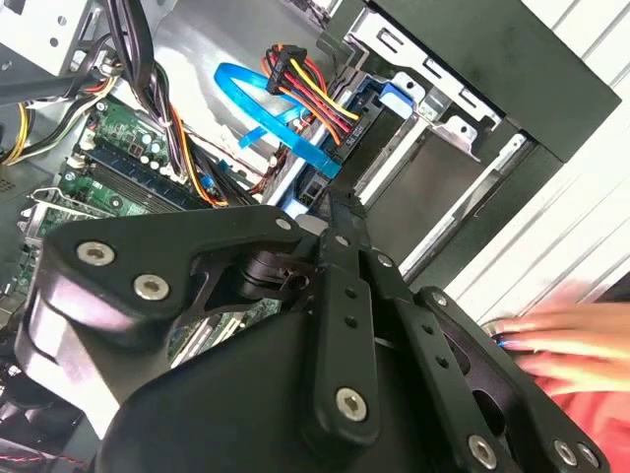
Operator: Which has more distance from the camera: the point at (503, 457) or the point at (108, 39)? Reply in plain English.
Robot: The point at (108, 39), it's more distant.
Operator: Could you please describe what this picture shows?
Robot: A black robotic gripper reaches into an open computer case containing a green circuit board, bundled wires and a bright blue cable, while a person's hand is visible at the right.
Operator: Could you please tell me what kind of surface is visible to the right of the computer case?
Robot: It is a white surface with parallel lines running across it.
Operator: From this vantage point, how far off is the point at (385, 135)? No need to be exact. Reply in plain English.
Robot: I'd estimate 0.20 metres.
